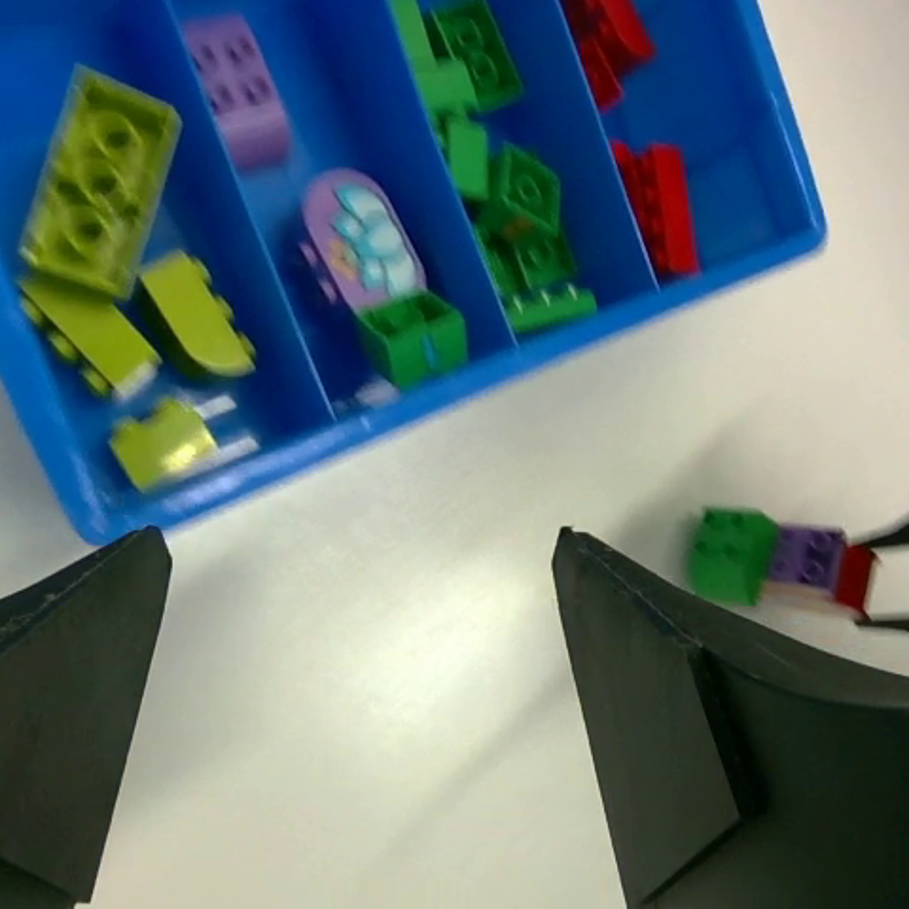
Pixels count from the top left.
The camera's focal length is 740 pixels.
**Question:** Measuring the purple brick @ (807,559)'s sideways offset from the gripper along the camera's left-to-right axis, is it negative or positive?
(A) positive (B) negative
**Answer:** A

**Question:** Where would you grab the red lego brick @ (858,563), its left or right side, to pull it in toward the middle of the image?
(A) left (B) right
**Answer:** A

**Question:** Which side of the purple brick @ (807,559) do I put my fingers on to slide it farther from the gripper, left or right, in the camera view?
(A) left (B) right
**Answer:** A

